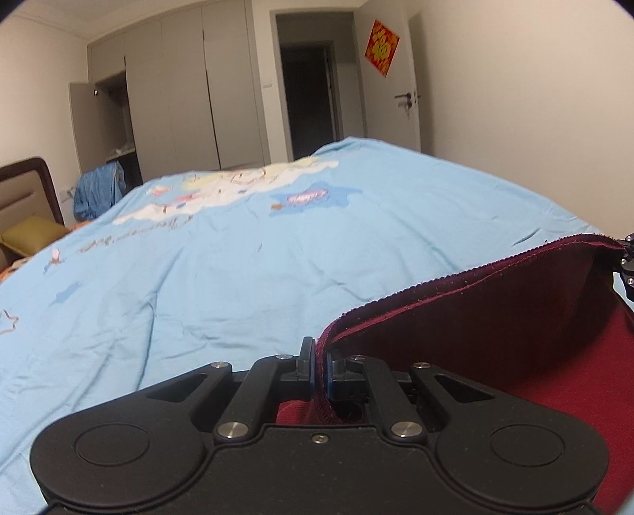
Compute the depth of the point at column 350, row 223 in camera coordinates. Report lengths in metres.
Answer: 0.591 metres
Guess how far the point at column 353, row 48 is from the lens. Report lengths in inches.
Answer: 125.7 inches
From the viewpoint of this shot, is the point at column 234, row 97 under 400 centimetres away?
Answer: yes
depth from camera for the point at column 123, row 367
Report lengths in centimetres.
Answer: 27.1 centimetres
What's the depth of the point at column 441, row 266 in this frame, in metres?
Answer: 0.412 metres
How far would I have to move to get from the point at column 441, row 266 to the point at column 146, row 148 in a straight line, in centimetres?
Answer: 291.9 centimetres
